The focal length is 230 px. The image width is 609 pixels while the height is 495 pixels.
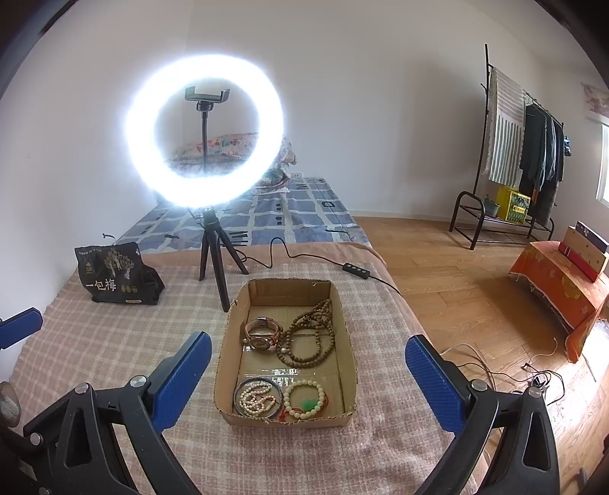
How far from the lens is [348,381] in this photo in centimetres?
28.5

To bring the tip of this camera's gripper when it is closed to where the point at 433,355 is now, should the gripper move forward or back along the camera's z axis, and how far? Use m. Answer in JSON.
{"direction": "back", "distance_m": 0.046}

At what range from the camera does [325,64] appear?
118.4 cm

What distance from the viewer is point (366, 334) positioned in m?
0.401

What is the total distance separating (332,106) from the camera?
1.367 metres

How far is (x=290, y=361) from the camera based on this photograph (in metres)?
0.344

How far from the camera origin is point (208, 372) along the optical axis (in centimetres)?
32.0

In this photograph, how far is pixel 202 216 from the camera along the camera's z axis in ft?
1.359

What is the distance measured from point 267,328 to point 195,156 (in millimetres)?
1014

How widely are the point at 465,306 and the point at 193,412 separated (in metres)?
1.158

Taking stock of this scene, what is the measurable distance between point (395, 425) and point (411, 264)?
1.121 m

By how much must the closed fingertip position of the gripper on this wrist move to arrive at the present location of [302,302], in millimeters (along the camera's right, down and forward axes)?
(-8, 36, 325)

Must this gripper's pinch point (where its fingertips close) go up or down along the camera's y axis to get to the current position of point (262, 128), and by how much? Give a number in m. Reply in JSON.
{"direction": "up", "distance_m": 0.257}

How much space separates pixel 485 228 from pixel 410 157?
3.618ft

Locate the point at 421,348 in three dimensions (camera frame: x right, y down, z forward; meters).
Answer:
(0.051, 0.037, 0.090)

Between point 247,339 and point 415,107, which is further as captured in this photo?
point 415,107

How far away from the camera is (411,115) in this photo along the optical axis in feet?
4.567

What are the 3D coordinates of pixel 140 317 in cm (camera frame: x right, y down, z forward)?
(-35.7, 11.4, 40.1)

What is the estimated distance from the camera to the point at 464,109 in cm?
132.5

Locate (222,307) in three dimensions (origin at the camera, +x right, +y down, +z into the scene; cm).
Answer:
(-17.3, 8.8, 45.5)

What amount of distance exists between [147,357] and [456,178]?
230.7cm

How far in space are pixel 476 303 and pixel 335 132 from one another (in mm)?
1418

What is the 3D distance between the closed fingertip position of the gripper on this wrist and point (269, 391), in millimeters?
229

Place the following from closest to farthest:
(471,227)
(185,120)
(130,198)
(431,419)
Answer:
1. (431,419)
2. (130,198)
3. (185,120)
4. (471,227)

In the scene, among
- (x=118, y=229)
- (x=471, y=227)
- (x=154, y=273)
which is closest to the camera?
(x=154, y=273)

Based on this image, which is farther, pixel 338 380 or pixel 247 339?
pixel 247 339

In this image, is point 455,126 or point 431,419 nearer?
point 431,419
